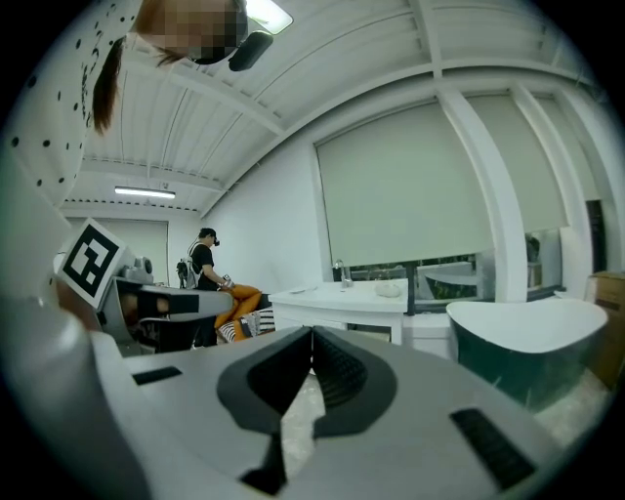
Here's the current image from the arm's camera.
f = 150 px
Prompt: When you look at this picture and think about how far things are from the camera, which would you say is nearer, the spot at (412, 156) or the spot at (207, 136)? Tell me briefly.
Response: Closer: the spot at (412, 156)

Prompt: Estimate the distance from the camera to the spot at (294, 200). No need to be exact. Tell me briefly.
Response: The camera is 1.6 m from the spot at (294, 200).

Prompt: is the camera less than 3 m away from the spot at (296, 180)
Reply YES or NO.
Response: YES

Prompt: Length of the straight line joining the spot at (296, 180) and the spot at (412, 156)? No need to be exact. Tell me briefly.
Response: It comes to 1.2 m.

Prompt: At what distance from the camera does the spot at (306, 270) appear? No need to be exact. Tell me briefly.
Response: Somewhere near 1.5 m.

